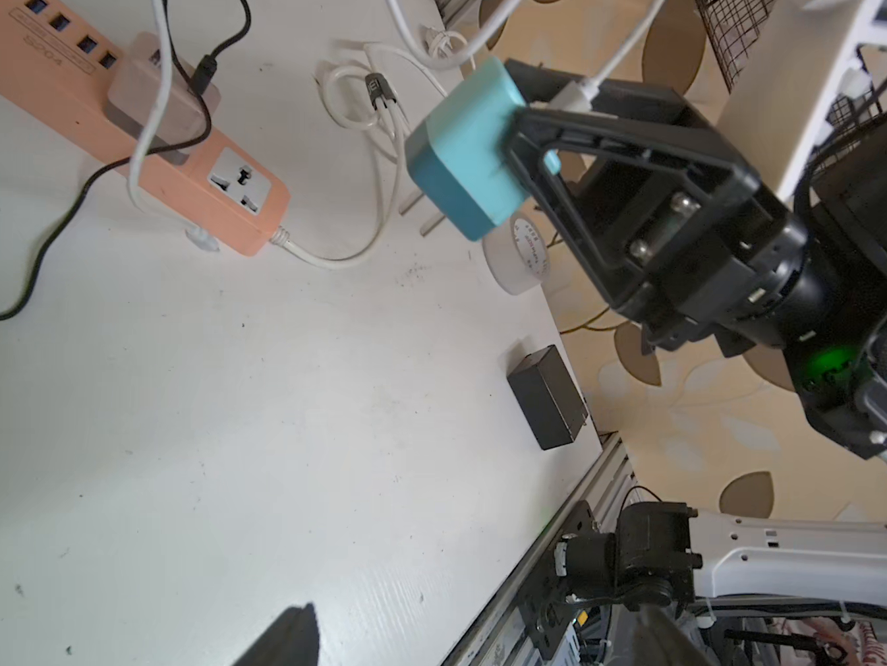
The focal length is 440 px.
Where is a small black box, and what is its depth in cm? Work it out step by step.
Location: (540, 382)
Opposite edges: (528, 355), (570, 442)
Apparent size = √((570 - 528)² + (442 - 355)²) = 97 px
Physical size ≈ 10.8 cm
Distance from the camera = focal length · physical size / apparent size = 440 · 10.8 / 97 = 49.0 cm
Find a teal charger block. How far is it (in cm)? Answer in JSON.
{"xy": [457, 168], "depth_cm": 16.4}
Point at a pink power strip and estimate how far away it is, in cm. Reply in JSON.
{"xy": [26, 44], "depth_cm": 22.1}
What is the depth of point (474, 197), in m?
0.171
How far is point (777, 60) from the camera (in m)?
0.173
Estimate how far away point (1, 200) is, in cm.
22.0
